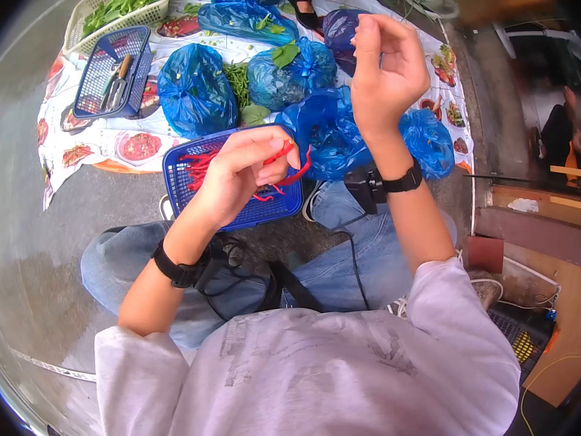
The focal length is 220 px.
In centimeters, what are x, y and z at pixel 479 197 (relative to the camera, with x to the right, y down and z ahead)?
(129.5, -14.2, 112.0)

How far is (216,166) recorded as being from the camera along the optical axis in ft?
0.656

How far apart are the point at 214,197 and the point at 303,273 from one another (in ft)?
1.124

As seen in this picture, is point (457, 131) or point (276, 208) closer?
point (276, 208)

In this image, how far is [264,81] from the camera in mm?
603

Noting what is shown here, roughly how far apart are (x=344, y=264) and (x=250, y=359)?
0.951ft

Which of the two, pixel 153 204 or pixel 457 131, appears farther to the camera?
pixel 457 131

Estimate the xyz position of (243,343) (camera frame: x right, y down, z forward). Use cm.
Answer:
(-6.9, 18.0, 28.1)

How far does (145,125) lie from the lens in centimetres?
59.9

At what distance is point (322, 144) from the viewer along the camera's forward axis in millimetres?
755

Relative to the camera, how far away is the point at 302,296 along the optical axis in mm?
462

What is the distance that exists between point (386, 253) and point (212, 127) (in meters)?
0.592

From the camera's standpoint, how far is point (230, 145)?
8.74 inches

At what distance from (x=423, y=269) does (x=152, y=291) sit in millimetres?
361

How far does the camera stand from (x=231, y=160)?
0.201 metres

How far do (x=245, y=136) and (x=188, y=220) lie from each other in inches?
4.33

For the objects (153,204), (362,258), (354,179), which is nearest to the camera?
(354,179)

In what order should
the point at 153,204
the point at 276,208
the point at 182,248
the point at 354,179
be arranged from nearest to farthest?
the point at 182,248, the point at 354,179, the point at 276,208, the point at 153,204

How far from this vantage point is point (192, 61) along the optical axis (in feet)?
1.665

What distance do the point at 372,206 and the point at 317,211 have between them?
0.418 metres

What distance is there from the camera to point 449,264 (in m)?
0.251

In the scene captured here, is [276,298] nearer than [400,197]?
No

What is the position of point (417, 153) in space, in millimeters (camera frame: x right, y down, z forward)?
(548, -279, 822)
